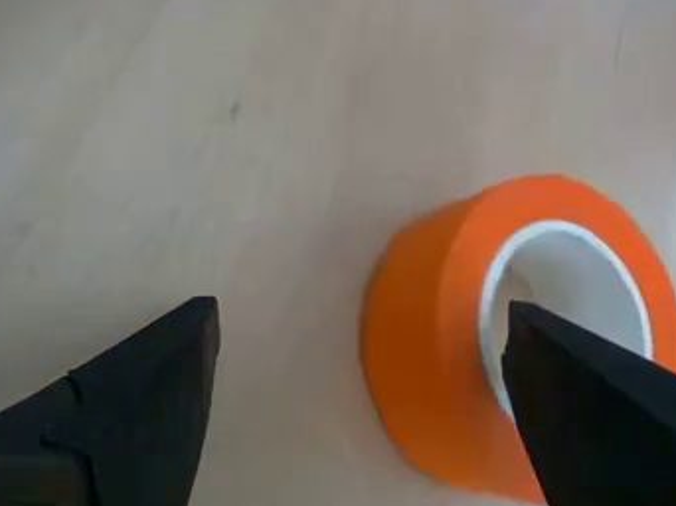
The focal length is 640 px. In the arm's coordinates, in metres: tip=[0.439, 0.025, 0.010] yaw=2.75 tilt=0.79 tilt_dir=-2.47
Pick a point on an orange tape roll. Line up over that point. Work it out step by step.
Orange tape roll: at (451, 350)
Where the gripper would land: (317, 337)
Gap right in the picture ≈ 0.014 m
Gap up in the picture ≈ -0.004 m
Picture right, in the arm's axes = (cos(yaw), sin(yaw)) = (cos(2.75), sin(2.75)) = (-0.924, 0.382)
Picture up, in the arm's axes = (-sin(yaw), cos(yaw)) = (-0.382, -0.924)
Move = gap right × picture right + gap up × picture up = 0.014 × (-0.924, 0.382) + (-0.004) × (-0.382, -0.924) = (-0.011, 0.009) m
New position = tip + move = (0.439, 0.025) + (-0.011, 0.009) = (0.428, 0.034) m
Distance to move = √((-0.011)² + 0.009²) = 0.014 m
Lined up to begin with (within 0.02 m)? 0.014 < 0.02, so yes
